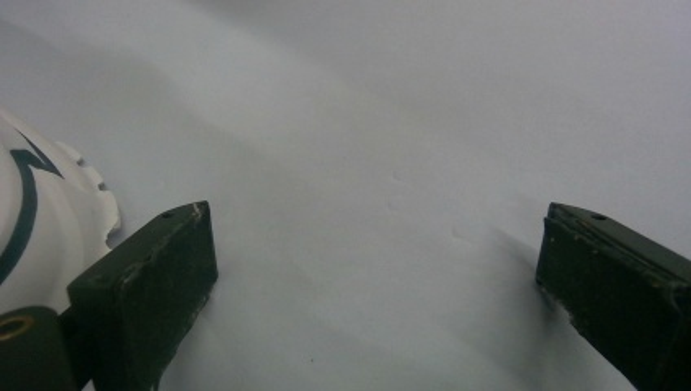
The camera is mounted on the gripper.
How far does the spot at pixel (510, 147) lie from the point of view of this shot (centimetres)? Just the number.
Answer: 12.1
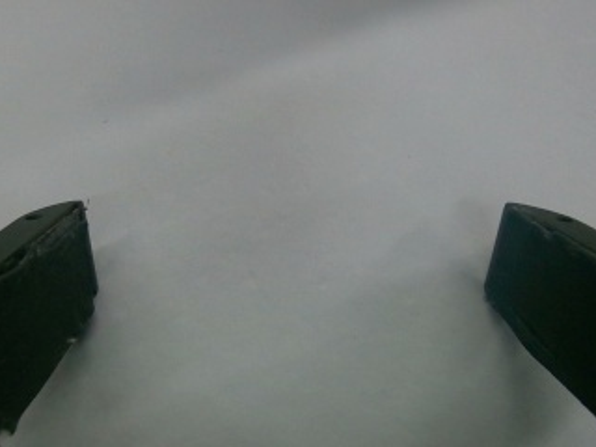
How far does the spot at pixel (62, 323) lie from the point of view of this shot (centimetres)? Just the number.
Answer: 7.2
